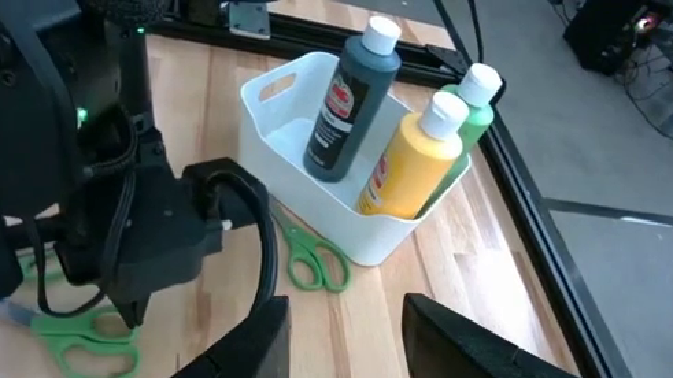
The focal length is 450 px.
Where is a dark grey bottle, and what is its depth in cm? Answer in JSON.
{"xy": [368, 67], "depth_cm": 35.7}
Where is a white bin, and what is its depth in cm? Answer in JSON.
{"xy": [368, 237], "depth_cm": 38.0}
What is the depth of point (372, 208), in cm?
36.2
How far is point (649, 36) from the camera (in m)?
3.03
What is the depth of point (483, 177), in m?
0.55
